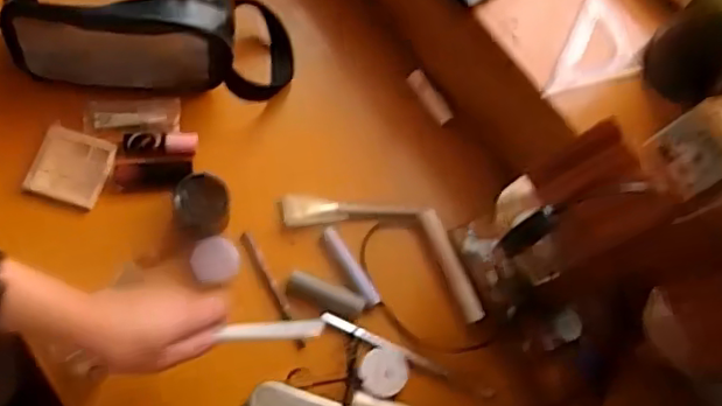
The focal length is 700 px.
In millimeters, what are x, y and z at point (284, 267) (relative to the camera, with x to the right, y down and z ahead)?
(-75, 63, 675)

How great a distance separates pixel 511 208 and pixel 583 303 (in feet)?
0.435

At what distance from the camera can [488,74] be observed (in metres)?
0.693

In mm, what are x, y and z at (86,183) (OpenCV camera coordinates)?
(-267, -19, 663)

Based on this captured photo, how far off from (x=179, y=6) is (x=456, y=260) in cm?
35.4

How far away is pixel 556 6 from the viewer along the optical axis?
27.28 inches

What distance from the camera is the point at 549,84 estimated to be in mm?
657

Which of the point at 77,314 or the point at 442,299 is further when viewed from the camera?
the point at 442,299

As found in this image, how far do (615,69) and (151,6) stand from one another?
42.7cm

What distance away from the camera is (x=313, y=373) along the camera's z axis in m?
0.644

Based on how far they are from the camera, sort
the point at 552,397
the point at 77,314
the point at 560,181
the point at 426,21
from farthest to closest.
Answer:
1. the point at 426,21
2. the point at 552,397
3. the point at 560,181
4. the point at 77,314

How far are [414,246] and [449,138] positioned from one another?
0.421ft

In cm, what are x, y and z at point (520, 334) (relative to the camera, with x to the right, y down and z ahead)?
(14.7, 12.2, 67.1)

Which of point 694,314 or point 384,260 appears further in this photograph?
point 384,260

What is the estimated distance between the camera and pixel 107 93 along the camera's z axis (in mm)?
694

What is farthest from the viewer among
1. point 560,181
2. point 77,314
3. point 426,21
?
point 426,21

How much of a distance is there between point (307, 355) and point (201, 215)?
0.540ft

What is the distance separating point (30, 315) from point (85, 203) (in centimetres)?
22.2

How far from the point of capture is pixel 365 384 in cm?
64.1

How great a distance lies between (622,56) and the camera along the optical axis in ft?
2.259

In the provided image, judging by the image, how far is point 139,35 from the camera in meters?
0.627

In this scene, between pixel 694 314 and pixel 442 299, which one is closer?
pixel 694 314

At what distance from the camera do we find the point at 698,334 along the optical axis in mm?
504
